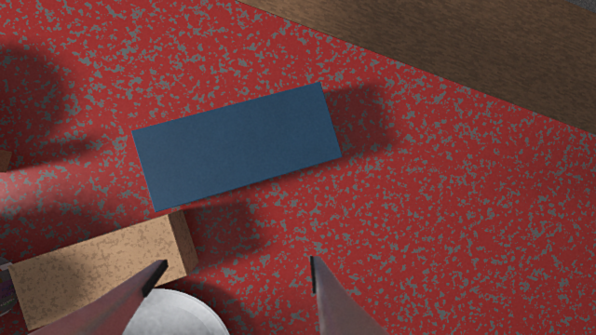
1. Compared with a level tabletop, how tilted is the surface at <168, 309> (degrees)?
2
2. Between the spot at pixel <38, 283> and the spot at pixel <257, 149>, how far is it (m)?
0.256
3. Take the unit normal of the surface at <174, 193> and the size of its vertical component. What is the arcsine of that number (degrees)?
90
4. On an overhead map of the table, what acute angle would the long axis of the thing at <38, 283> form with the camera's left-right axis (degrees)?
18
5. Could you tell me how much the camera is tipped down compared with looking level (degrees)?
84
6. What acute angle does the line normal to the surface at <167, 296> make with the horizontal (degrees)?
57
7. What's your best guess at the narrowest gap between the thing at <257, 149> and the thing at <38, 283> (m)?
0.006
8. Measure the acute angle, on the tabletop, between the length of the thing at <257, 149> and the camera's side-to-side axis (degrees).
17
